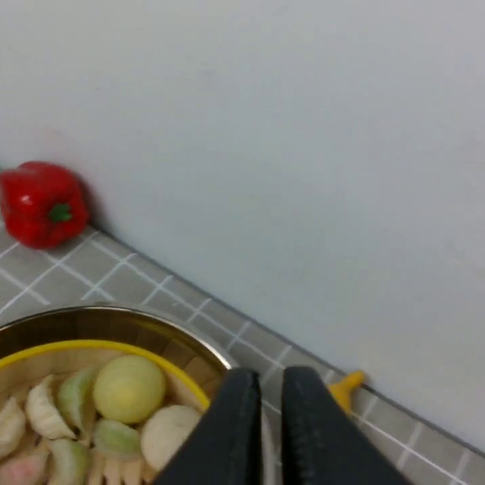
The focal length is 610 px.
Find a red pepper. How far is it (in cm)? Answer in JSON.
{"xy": [42, 207], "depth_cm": 56.0}
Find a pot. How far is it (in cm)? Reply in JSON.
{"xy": [102, 322], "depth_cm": 49.8}
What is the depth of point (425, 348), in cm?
51.3
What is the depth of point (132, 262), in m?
0.648
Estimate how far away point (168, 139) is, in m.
0.487
